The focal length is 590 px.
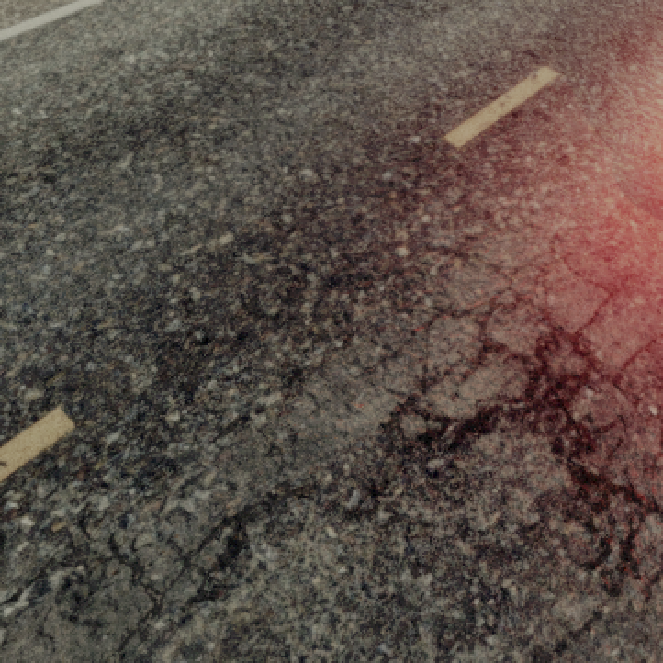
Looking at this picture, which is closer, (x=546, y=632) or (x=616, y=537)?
(x=546, y=632)

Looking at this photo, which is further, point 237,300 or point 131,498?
point 237,300

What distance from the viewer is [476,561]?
3161mm

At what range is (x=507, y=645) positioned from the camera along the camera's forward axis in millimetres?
2944

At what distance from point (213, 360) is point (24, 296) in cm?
132

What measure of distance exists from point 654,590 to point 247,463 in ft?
8.04

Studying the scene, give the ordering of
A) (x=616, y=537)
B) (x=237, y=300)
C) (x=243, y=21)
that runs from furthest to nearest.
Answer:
(x=243, y=21)
(x=237, y=300)
(x=616, y=537)

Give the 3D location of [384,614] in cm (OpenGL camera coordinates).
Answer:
(30, -150, -303)

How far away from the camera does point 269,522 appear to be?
3281 mm

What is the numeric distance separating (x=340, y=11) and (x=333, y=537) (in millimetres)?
5013

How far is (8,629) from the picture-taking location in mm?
3047

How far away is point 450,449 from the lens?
137 inches

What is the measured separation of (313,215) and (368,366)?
4.33 feet

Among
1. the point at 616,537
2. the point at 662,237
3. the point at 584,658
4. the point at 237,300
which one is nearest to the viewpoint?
the point at 584,658

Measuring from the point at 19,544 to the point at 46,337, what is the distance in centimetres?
127

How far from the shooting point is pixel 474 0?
6.02 meters

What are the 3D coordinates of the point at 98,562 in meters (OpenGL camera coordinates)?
(-1.18, -1.21, -3.20)

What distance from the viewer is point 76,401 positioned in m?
3.68

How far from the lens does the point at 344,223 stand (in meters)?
4.41

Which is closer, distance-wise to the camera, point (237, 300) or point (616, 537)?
point (616, 537)

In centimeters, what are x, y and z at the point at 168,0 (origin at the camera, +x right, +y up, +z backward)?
(-150, 314, -603)

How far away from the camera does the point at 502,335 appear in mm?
3901

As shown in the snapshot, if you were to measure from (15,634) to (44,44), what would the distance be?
4832mm
